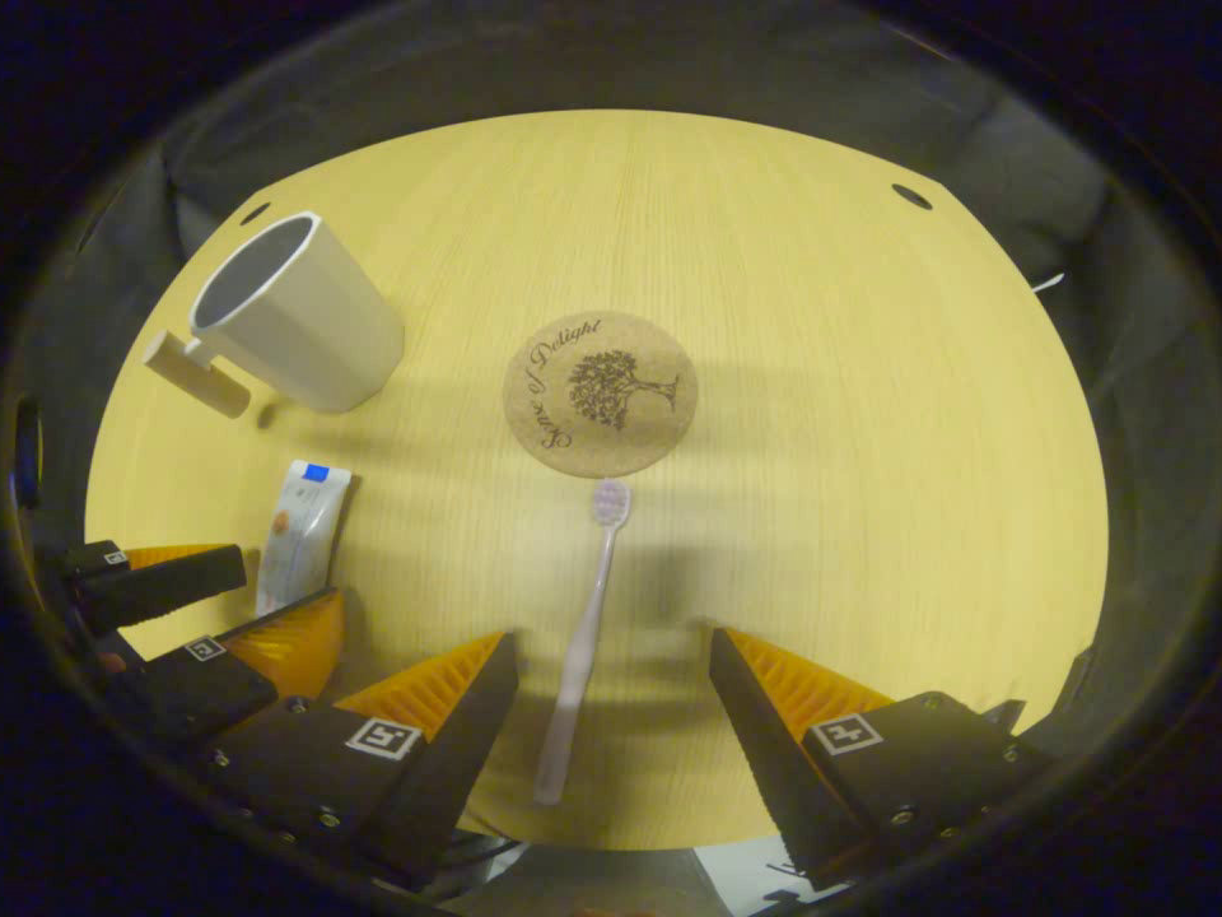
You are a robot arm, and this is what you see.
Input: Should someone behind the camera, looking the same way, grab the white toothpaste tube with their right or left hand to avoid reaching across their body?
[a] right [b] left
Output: [b]
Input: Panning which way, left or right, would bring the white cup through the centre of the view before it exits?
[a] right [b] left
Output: [b]
